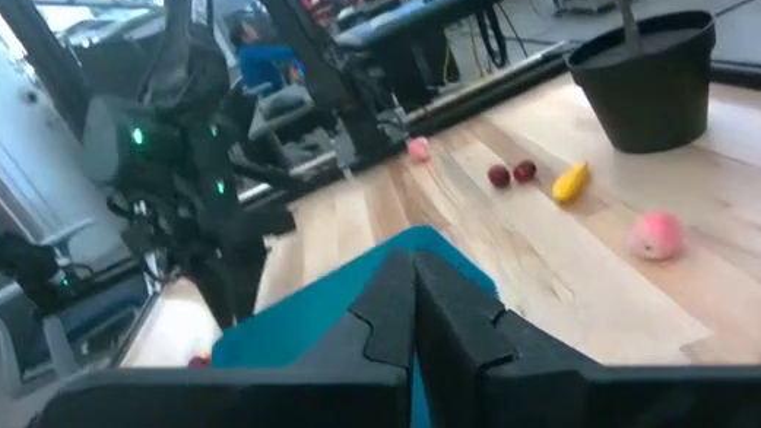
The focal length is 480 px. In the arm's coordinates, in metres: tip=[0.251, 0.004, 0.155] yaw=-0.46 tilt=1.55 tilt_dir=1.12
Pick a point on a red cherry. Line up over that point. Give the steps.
Red cherry: at (498, 174)
Spot straight below the gripper: below the picture
Error right in the picture: about 0.077 m
Error up in the picture: about 0.377 m
Picture right, in the arm's axes = (cos(yaw), sin(yaw)) = (cos(-0.46), sin(-0.46)) = (0.896, -0.444)
Picture up, in the arm's axes = (-sin(yaw), cos(yaw)) = (0.444, 0.896)
Move = error right * picture right + error up * picture up = 0.077 * (0.896, -0.444) + 0.377 * (0.444, 0.896) = (0.236, 0.304) m
New position = tip + move = (0.251, 0.004) + (0.236, 0.304) = (0.487, 0.308) m
Distance to move = sqrt(0.236^2 + 0.304^2) = 0.385 m
Lined up to begin with (within 0.02 m)? 0.385 >= 0.02, so no
